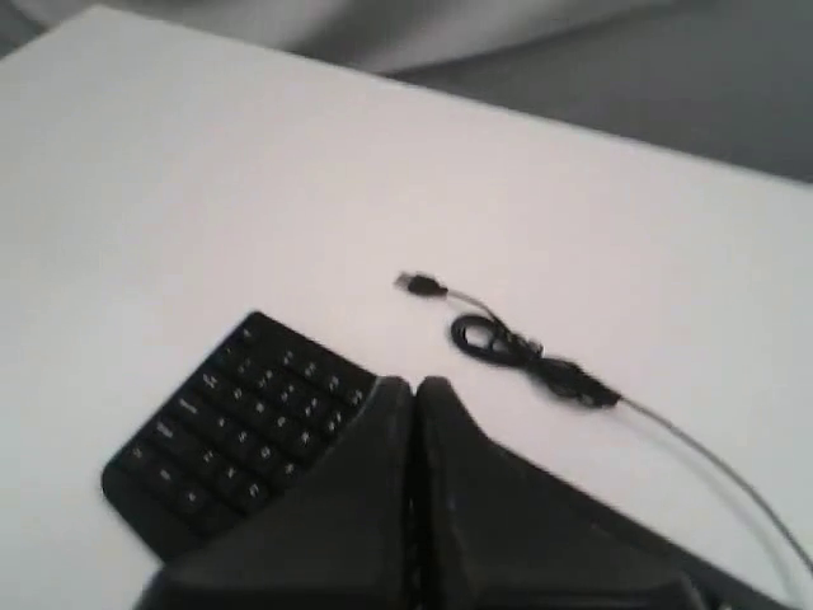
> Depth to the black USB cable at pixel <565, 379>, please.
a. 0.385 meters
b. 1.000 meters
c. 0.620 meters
a. 0.385 meters
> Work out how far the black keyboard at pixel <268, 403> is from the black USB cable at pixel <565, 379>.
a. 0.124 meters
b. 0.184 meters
b. 0.184 meters
